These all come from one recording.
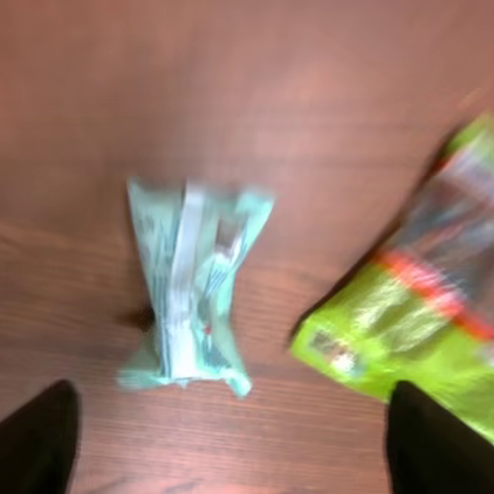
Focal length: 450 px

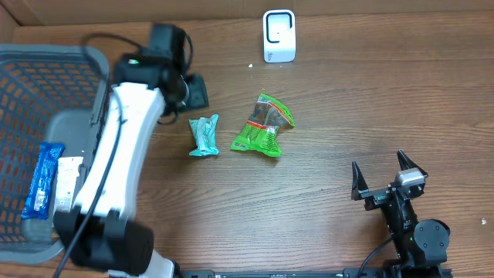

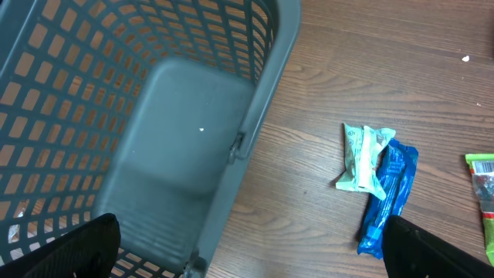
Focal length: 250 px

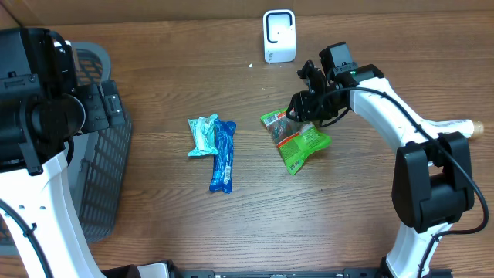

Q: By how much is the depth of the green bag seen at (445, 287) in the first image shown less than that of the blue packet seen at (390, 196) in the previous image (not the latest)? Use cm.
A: 13.0 centimetres.
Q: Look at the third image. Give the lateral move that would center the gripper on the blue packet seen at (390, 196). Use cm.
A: Right by 23.1 centimetres.
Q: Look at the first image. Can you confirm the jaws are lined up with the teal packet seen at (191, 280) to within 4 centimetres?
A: No.
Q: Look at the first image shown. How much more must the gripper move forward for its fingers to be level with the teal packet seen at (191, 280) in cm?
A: ~14.9 centimetres.
